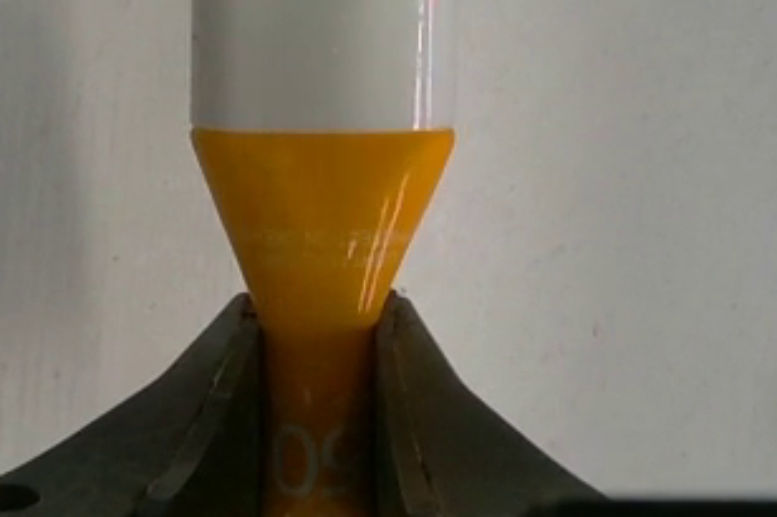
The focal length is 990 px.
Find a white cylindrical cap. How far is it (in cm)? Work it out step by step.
Position in the image: (321, 11)
Edges: (192, 22), (450, 22)
Size in the image = 450 − 192 = 258 px
Physical size ≈ 3.2 cm
Distance from the camera = focal length × physical size / size in the image = 990 × 3.2 / 258 = 12.3 cm
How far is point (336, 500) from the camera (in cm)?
13.1
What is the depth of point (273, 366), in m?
0.13
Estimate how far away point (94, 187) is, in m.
0.24
